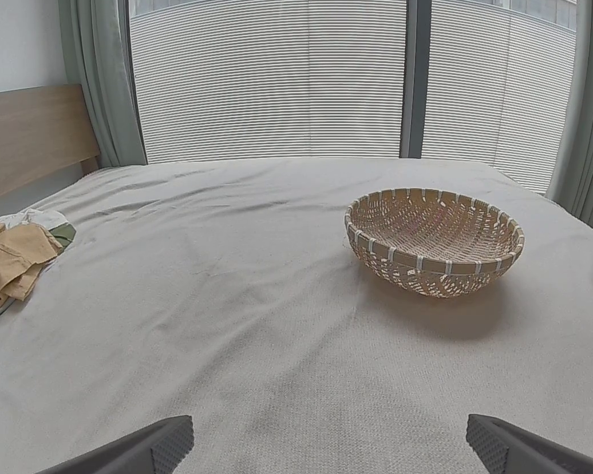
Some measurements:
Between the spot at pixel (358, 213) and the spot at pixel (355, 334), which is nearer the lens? spot at pixel (355, 334)
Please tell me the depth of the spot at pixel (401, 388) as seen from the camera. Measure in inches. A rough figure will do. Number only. 10
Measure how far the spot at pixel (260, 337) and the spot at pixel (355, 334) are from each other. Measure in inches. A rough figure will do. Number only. 4
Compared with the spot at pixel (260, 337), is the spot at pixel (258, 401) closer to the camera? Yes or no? Yes.
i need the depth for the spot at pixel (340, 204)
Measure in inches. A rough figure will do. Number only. 28
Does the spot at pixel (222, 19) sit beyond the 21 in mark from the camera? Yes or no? Yes.
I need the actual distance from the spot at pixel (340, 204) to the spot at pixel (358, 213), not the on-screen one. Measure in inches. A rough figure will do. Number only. 9
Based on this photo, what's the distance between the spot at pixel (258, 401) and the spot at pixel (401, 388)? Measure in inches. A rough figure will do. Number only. 5
